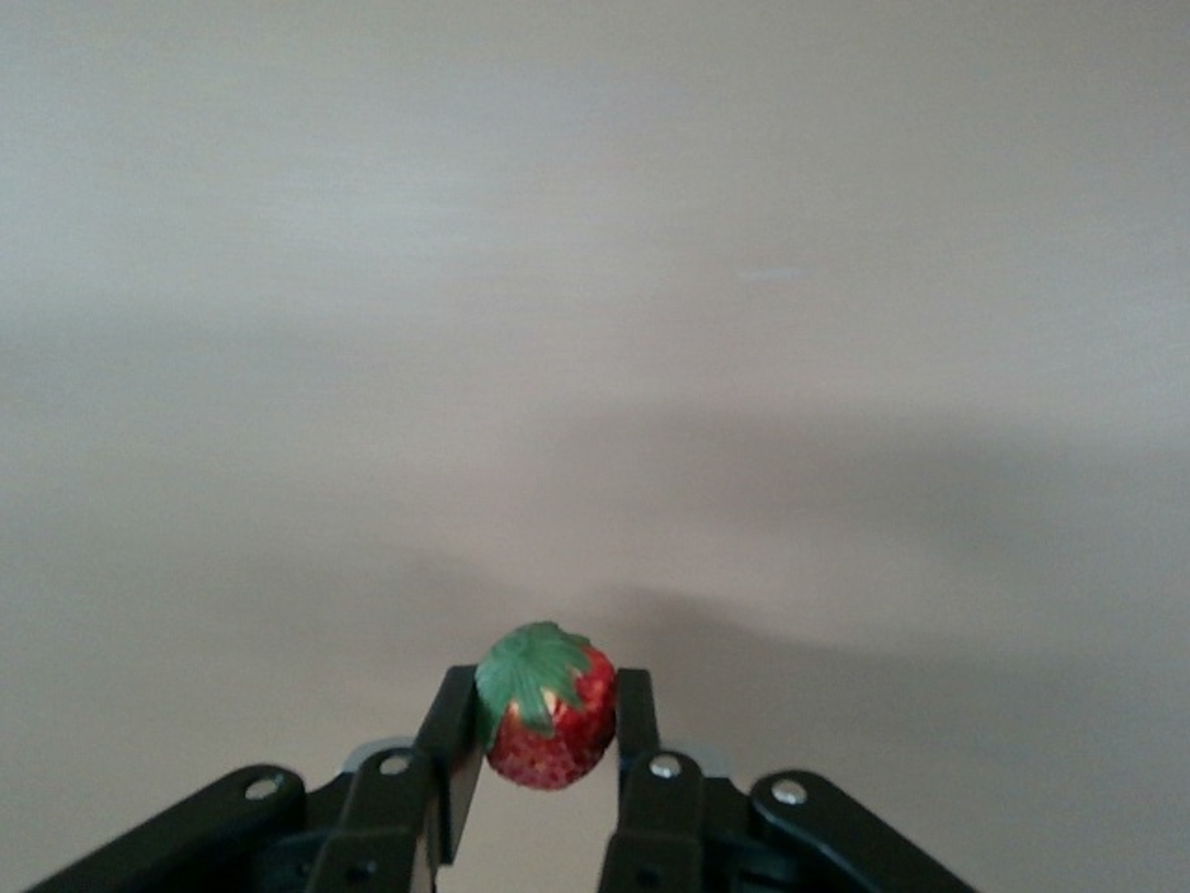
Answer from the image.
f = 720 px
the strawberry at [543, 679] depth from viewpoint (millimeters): 142
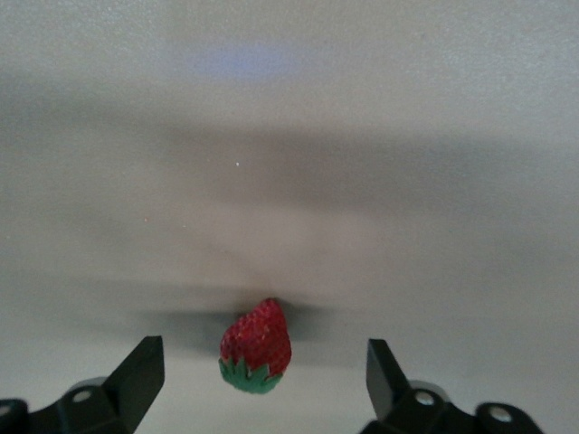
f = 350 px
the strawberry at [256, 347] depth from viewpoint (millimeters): 148
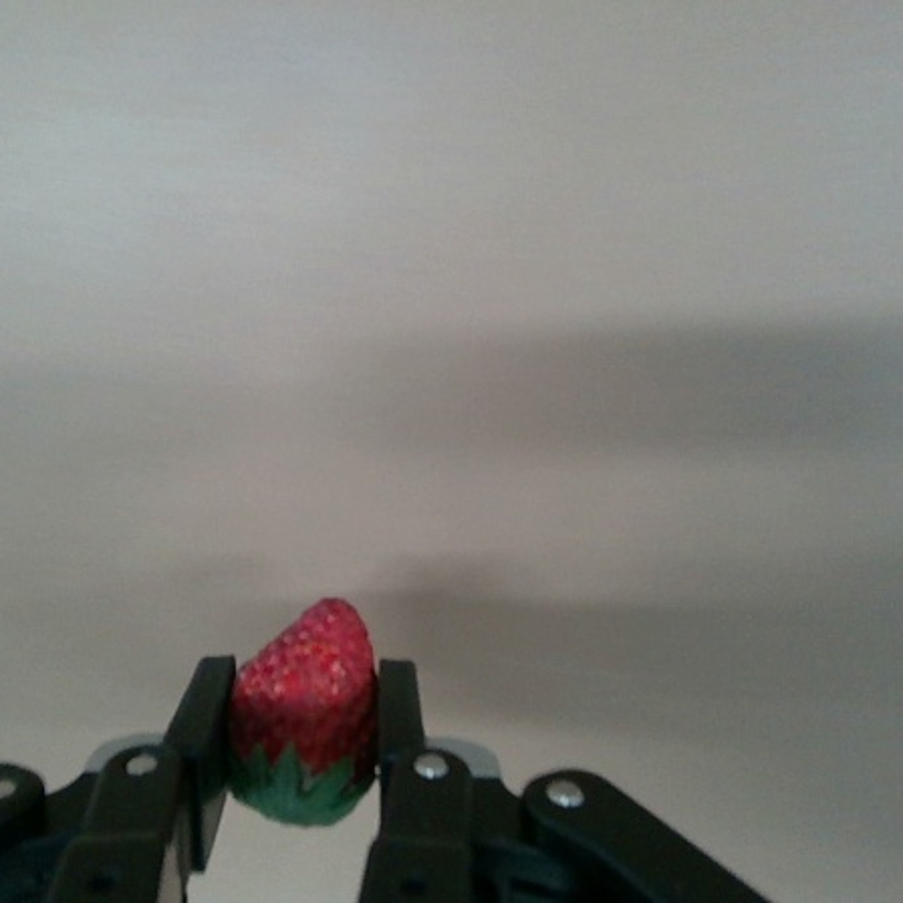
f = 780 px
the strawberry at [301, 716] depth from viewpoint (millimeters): 132
